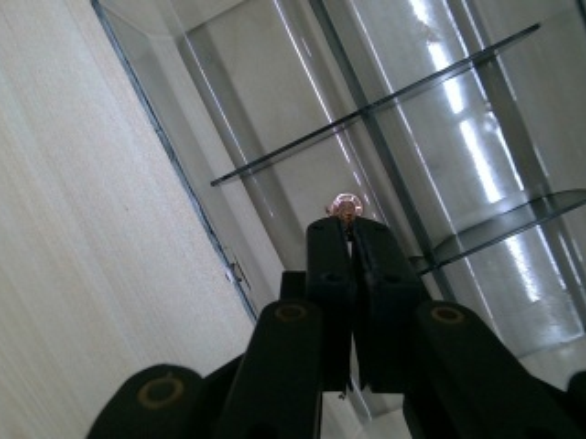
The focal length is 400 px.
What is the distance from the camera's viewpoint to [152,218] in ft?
0.557

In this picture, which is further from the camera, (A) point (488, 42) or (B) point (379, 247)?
(A) point (488, 42)

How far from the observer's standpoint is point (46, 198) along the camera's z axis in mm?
173

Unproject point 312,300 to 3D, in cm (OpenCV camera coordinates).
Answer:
(0.4, 1.6, 7.7)

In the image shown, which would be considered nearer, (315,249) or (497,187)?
(315,249)

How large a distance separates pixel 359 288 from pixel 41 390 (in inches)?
6.99

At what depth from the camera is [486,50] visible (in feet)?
0.443

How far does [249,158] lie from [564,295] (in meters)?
0.139

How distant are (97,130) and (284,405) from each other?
0.153 meters

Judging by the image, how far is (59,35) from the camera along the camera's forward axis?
6.41 inches

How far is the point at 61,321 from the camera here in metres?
0.181

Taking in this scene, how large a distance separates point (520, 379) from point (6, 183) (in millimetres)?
199

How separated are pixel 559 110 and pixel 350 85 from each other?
80 millimetres

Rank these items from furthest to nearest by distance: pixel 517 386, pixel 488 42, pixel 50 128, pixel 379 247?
pixel 50 128
pixel 488 42
pixel 379 247
pixel 517 386

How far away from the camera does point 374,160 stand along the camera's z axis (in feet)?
0.513

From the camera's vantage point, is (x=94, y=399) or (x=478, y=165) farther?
(x=94, y=399)

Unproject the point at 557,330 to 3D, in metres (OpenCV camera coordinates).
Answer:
(0.109, 0.046, 0.159)

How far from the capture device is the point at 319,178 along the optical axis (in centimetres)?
16.0

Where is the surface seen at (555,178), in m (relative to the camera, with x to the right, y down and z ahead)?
(0.102, -0.016, 0.150)

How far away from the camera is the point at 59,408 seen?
0.612 feet

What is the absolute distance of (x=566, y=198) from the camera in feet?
0.492

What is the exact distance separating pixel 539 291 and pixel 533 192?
4.1 cm

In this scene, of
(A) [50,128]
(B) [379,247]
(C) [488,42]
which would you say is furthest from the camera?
(A) [50,128]
